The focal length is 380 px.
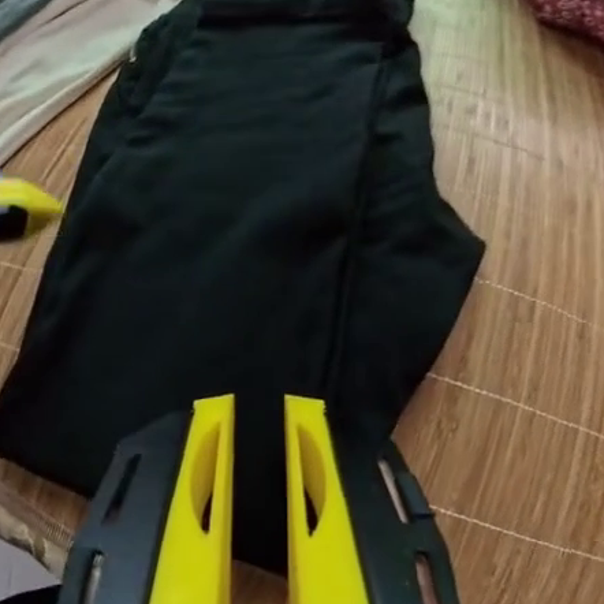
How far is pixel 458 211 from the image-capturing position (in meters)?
0.217

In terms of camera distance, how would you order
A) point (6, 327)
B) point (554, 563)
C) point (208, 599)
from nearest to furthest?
point (208, 599) → point (554, 563) → point (6, 327)

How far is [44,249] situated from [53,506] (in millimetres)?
188

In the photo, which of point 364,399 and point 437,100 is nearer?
point 364,399

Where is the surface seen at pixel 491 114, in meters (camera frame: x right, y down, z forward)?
(0.134, -0.142, 0.250)

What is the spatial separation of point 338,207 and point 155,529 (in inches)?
6.80

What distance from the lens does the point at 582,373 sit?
171 mm

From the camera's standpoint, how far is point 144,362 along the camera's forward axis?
7.28 inches

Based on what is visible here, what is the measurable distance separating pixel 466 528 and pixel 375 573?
4.62 inches

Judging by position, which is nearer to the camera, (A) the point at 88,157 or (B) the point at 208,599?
(B) the point at 208,599

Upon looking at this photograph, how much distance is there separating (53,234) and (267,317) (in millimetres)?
197

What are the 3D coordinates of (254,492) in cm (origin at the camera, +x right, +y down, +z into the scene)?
(-2.0, 8.3, 15.2)

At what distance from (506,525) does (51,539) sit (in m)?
0.251

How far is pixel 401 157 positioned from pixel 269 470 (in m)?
0.178

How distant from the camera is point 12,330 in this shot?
226mm

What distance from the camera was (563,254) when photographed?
0.200 metres

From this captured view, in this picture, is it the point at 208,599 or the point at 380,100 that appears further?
the point at 380,100

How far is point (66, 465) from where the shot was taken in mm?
164

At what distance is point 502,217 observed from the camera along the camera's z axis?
0.213 m

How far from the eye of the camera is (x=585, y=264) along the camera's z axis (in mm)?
197

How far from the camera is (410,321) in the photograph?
0.172m

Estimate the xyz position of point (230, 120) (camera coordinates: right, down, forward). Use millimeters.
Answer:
(-45, -124, 249)

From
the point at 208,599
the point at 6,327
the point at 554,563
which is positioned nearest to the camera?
the point at 208,599
